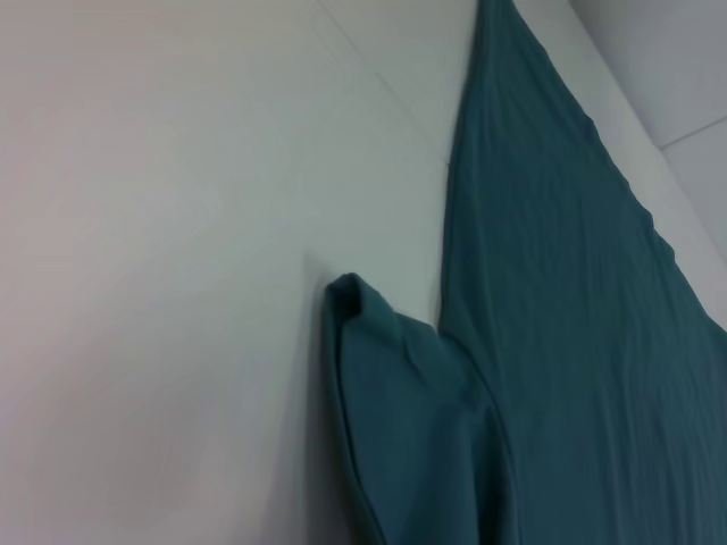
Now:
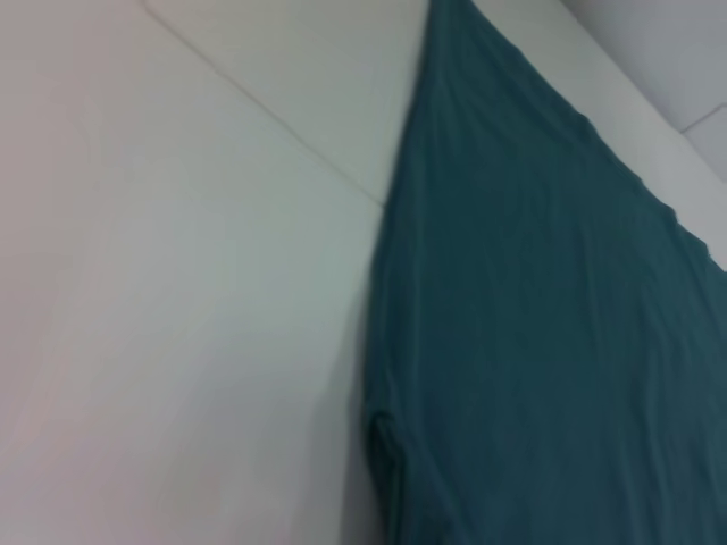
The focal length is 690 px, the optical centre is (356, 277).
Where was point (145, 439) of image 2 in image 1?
[308, 307]
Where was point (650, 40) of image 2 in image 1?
[647, 61]
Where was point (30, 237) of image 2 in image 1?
[234, 139]
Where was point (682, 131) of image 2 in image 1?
[660, 147]
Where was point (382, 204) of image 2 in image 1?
[447, 164]
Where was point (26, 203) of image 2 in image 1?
[230, 112]
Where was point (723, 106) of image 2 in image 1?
[700, 131]
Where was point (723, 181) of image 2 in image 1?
[688, 199]
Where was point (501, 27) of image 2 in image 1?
[531, 28]
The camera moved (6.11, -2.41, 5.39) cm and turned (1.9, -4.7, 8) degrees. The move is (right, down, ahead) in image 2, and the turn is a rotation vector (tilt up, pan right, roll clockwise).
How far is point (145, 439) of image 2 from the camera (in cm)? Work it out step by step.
Match in image 1: (308, 307)
Lens distortion: small
Without the rotation = (308, 307) rotated by (-1.9, 4.7, -8) degrees = (371, 332)
Shift in x = 371 - 145 = 226 px
Pixels from centre = 371 - 356 = 15 px
Depth = (focal length * move right - pixels from centre * move ahead) / shift = (690 * 6.11 - 15 * 5.39) / 226 = (4215.9 - 80.85) / 226 = 4135.05 / 226 = 18.3 cm
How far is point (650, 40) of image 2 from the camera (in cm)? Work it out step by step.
Match in image 1: (647, 61)
Lens distortion: small
Without the rotation = (647, 61) rotated by (-1.9, 4.7, -8) degrees = (680, 35)
Shift in x = 680 - 650 = 30 px
Pixels from centre = 680 - 356 = 324 px
Depth = (focal length * move right - pixels from centre * move ahead) / shift = (690 * 6.11 - 324 * 5.39) / 30 = (4215.9 - 1746.36) / 30 = 2469.54 / 30 = 82.3 cm
